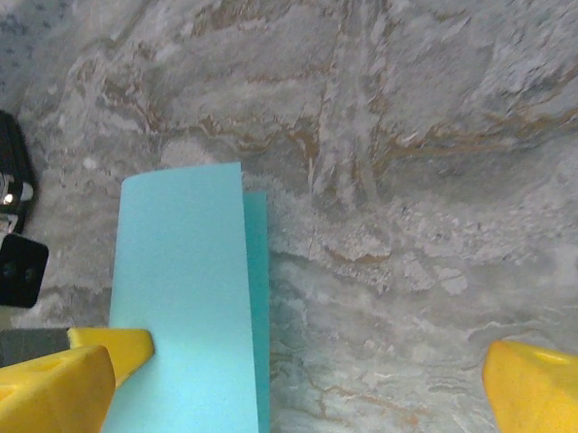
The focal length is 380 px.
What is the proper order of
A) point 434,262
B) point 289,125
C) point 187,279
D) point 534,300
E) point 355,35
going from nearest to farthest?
point 534,300
point 434,262
point 187,279
point 355,35
point 289,125

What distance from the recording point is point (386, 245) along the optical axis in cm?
20.0

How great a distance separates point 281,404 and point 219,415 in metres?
0.049

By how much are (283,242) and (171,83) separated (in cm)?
19.8

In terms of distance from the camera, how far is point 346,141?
22.4cm

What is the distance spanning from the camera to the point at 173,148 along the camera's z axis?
329 millimetres

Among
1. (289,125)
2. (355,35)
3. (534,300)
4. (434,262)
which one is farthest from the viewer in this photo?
(289,125)

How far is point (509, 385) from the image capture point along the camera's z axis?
83 mm

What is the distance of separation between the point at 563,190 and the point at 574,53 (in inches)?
2.34

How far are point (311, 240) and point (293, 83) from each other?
10.7 cm

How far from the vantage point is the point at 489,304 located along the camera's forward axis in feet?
0.549

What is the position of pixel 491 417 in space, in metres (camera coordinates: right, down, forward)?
(0.088, 0.087, 0.161)

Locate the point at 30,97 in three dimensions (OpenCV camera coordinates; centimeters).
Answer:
(-38.6, -17.8, 56.8)

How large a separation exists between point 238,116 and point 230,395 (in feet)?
0.621

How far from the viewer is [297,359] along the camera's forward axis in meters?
0.225

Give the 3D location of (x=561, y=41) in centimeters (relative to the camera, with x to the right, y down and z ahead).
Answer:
(11.9, -7.7, 16.3)

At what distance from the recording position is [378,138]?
211mm

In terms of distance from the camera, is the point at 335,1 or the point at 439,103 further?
the point at 335,1

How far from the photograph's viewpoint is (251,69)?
281 mm

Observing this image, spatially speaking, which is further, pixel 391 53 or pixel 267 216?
pixel 267 216

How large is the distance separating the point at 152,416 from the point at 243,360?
2.35 inches

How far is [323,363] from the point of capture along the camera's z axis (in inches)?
8.41

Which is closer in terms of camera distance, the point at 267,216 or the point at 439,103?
the point at 439,103
